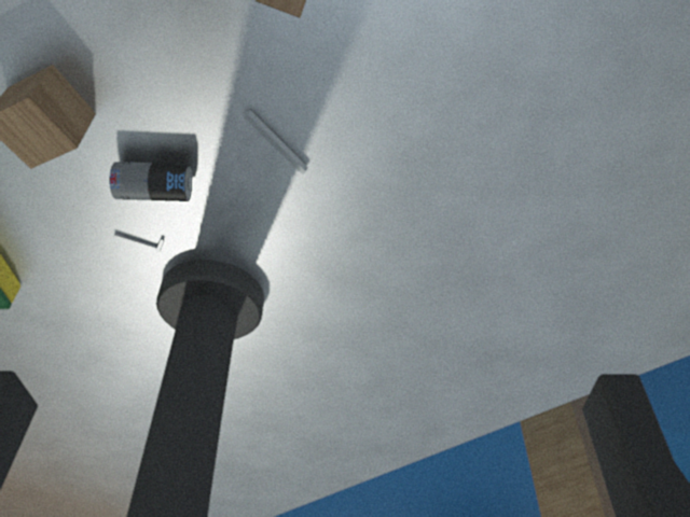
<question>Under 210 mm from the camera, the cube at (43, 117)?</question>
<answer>No.</answer>
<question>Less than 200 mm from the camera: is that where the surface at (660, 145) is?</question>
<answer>No.</answer>
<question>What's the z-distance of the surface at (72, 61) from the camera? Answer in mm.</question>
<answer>348 mm or so.</answer>
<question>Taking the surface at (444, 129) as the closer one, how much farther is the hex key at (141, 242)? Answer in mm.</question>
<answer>Just about 73 mm.</answer>
